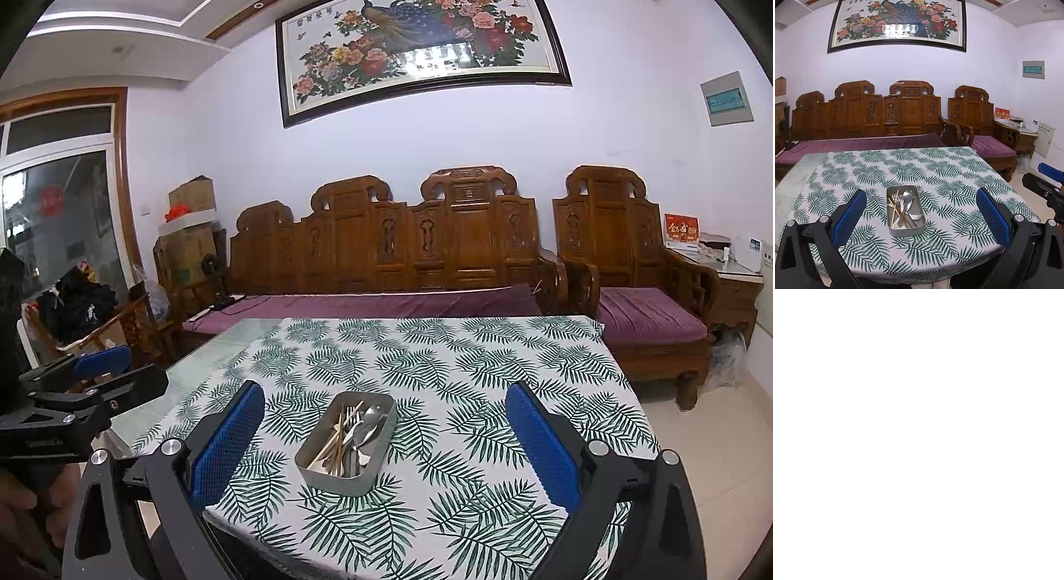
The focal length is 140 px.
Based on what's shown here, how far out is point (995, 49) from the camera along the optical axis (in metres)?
1.450

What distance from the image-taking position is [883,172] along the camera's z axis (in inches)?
27.83

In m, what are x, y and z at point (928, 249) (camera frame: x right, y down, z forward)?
(0.027, 0.320, 0.326)

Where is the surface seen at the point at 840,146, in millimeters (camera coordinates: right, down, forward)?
(-826, 9, 1270)

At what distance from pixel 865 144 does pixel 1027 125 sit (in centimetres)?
221.8

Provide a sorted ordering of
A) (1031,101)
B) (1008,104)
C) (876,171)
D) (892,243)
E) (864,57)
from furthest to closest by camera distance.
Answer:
(1008,104) > (1031,101) > (864,57) > (876,171) > (892,243)

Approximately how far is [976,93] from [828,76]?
198.1 cm

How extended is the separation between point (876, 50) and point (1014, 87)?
2085mm

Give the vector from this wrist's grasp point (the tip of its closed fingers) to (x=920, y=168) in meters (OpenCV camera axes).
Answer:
(0.002, 0.095, 0.636)

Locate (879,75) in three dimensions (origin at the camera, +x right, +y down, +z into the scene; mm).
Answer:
(-484, -832, 1444)

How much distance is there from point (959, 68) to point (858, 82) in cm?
128.3

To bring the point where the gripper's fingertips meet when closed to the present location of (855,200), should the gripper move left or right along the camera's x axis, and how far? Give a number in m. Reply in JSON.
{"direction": "left", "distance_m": 0.054}

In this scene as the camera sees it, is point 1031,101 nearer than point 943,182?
No

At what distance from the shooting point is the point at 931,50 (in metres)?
1.416

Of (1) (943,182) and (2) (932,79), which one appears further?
(2) (932,79)

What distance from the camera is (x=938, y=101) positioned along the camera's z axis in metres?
1.616

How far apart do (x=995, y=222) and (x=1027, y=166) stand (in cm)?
213.2

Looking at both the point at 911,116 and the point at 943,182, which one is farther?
the point at 911,116

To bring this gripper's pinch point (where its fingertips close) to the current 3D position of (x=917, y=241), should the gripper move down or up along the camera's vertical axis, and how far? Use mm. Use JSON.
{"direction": "down", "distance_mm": 266}

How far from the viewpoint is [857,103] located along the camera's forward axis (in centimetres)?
146.6

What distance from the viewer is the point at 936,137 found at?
1.568 m

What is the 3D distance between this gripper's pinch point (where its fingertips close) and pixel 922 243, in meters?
0.347

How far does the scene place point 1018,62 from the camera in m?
1.537

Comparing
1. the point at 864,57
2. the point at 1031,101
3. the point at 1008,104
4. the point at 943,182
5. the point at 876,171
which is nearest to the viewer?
the point at 943,182

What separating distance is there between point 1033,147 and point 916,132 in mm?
1703

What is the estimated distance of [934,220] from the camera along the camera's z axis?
0.441 m

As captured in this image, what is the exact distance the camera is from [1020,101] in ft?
5.629
